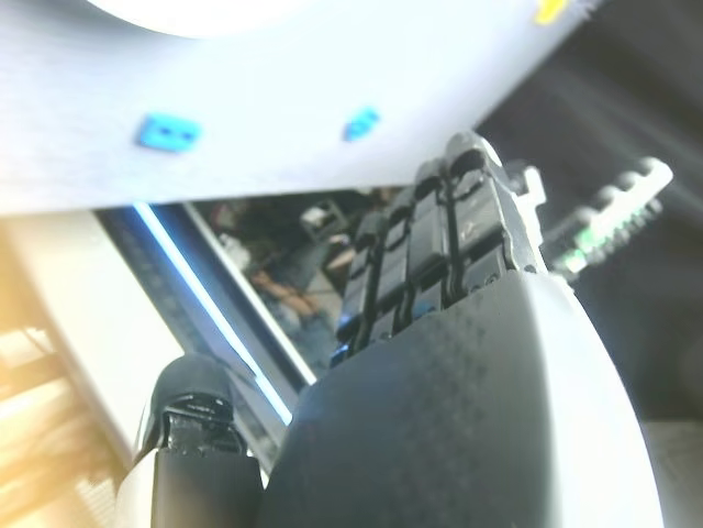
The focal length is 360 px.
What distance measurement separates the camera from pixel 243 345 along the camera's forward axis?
1.765 ft

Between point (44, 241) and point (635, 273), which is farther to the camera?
point (635, 273)

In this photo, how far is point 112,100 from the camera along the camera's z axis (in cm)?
24.1

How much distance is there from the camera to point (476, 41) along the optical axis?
506mm

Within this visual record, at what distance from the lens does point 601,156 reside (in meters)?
0.735

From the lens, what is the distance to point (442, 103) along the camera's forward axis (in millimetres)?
605

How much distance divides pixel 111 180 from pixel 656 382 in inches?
38.07

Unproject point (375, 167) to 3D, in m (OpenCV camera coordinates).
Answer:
(-0.002, -0.200, 0.638)

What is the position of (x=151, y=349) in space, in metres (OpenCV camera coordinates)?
(-0.296, 0.090, 0.475)

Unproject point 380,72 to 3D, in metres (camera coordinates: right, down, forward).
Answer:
(0.005, -0.242, 0.418)

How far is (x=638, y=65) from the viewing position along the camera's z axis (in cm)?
66.6

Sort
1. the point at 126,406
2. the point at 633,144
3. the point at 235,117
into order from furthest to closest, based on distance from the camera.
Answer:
1. the point at 633,144
2. the point at 126,406
3. the point at 235,117

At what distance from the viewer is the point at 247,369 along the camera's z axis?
0.521m

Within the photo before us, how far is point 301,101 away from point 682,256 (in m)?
0.744

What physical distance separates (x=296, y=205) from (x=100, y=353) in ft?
3.876

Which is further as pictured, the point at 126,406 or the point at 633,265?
the point at 633,265

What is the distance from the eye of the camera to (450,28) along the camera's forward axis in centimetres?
43.8

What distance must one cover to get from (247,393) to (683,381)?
83.1 centimetres

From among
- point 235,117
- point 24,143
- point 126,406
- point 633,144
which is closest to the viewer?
point 24,143

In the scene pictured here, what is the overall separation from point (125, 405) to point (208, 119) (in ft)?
1.232

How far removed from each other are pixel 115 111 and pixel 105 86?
0.82 inches

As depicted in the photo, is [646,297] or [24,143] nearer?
[24,143]

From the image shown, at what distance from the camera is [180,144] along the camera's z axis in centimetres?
30.2
